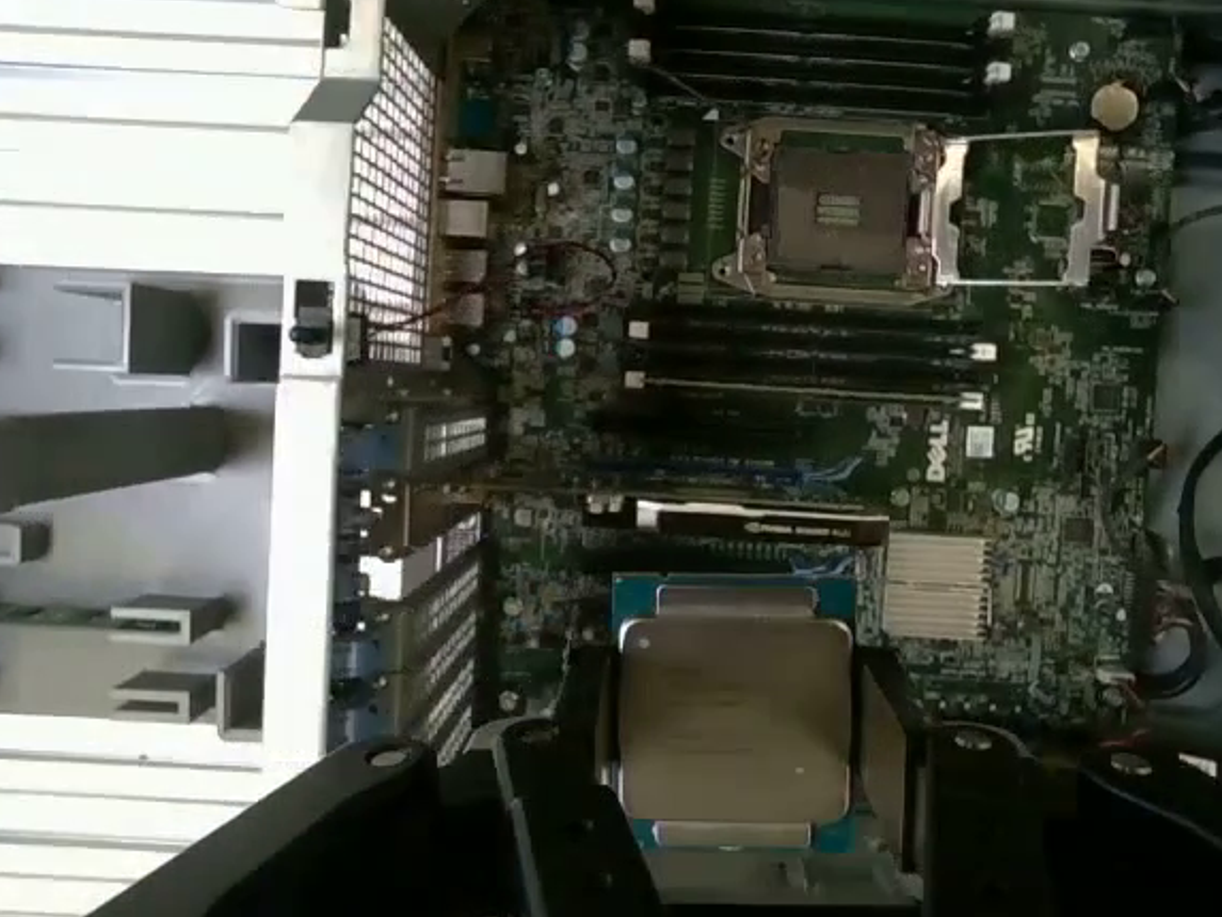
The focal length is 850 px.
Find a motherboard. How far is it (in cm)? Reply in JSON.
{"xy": [822, 308], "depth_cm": 36.0}
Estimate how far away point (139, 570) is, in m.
0.386
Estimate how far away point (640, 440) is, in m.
0.362
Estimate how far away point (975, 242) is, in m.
0.359
